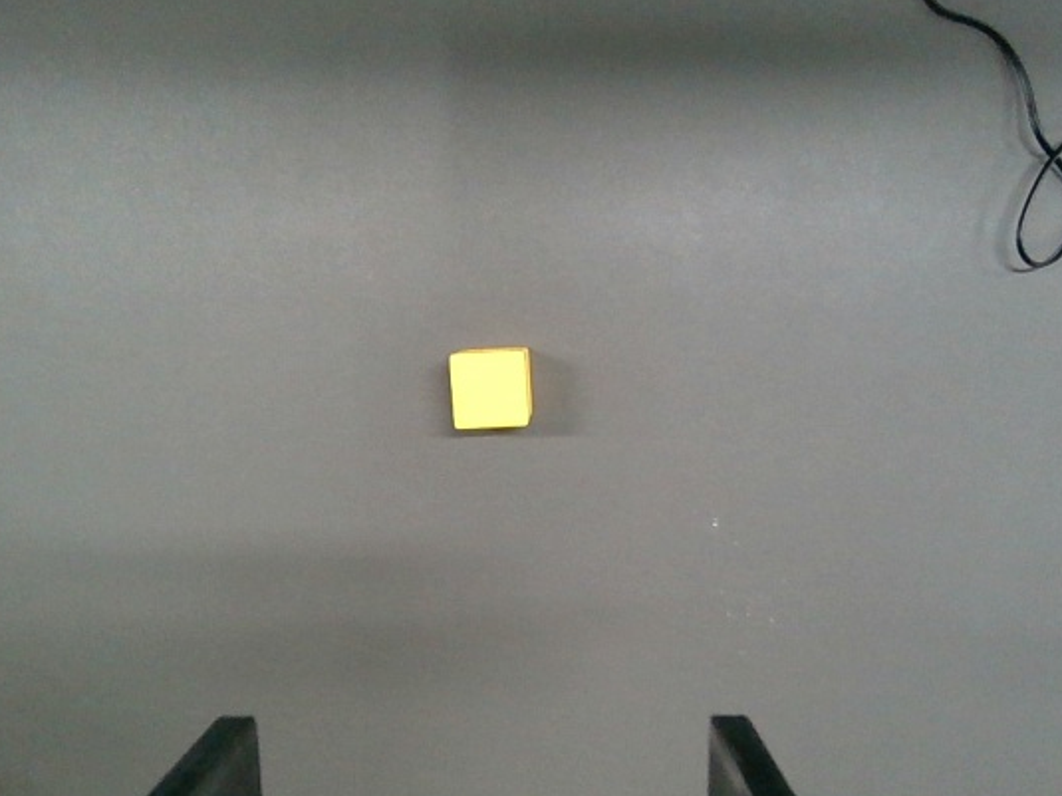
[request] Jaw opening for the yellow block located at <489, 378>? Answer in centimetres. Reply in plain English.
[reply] That'd be about 5.4 centimetres.
